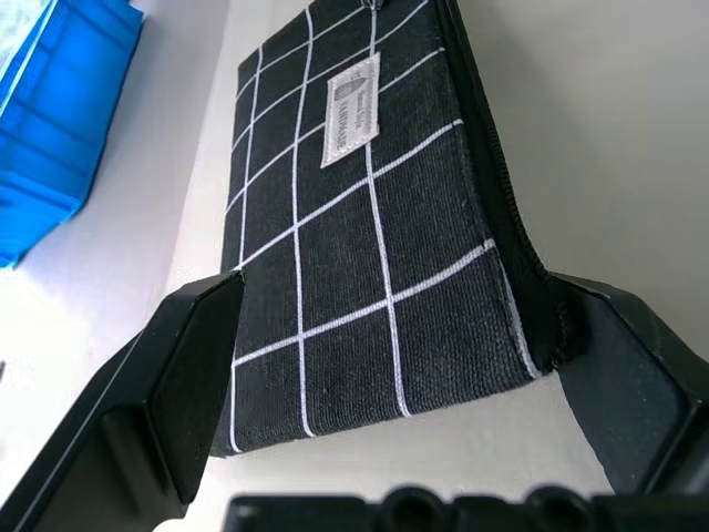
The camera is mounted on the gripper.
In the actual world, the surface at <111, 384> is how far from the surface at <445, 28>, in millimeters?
131 mm.
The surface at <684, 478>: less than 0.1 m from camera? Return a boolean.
True
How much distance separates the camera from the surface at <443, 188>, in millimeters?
109 mm.
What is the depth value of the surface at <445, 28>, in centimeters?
13.3 cm.
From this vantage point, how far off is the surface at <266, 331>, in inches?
5.4 in.
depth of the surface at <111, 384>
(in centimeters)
6.1 cm.
